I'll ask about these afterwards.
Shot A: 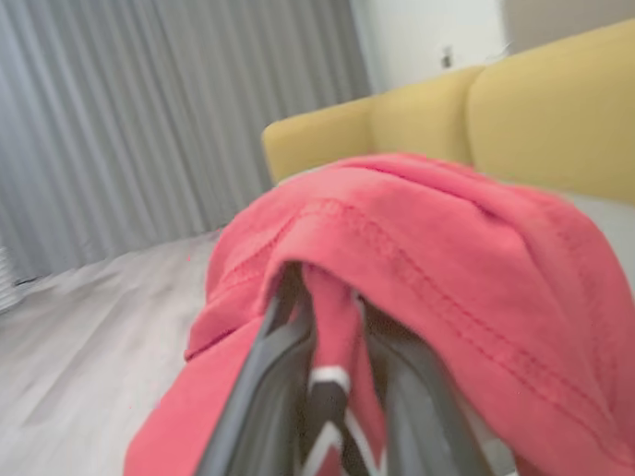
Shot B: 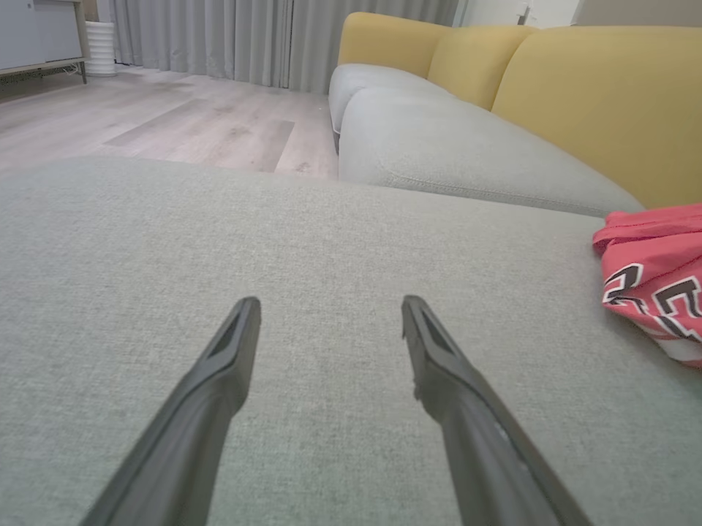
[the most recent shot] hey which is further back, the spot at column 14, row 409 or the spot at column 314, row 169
the spot at column 314, row 169
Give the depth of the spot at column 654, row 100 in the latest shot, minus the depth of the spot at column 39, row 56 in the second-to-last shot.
-7.7 ft
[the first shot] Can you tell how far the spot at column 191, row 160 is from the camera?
11.3 ft
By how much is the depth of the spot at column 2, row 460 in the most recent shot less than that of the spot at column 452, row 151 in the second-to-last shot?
4.9 ft
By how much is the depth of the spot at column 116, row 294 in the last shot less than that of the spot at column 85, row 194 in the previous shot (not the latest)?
10.5 ft
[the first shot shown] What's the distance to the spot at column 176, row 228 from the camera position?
11.5 ft
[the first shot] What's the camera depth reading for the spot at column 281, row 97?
11.3 ft
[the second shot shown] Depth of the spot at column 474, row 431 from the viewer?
0.2 ft
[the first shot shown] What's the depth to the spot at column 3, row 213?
10.9 ft
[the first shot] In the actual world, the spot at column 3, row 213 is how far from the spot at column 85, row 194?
2.0 ft
